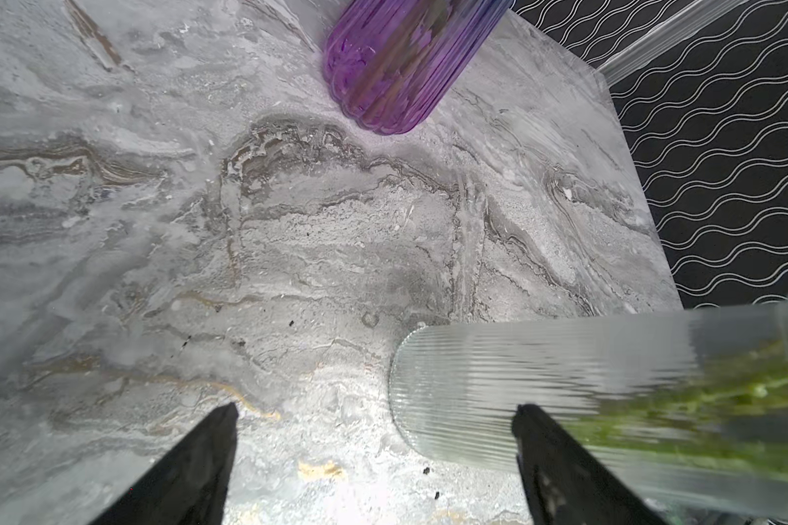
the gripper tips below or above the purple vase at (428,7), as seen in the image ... below
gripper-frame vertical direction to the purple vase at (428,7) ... up
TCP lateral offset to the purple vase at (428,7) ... right 3.5 centimeters
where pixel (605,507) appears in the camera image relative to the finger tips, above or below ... below
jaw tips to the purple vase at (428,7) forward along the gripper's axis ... 18.6 centimeters
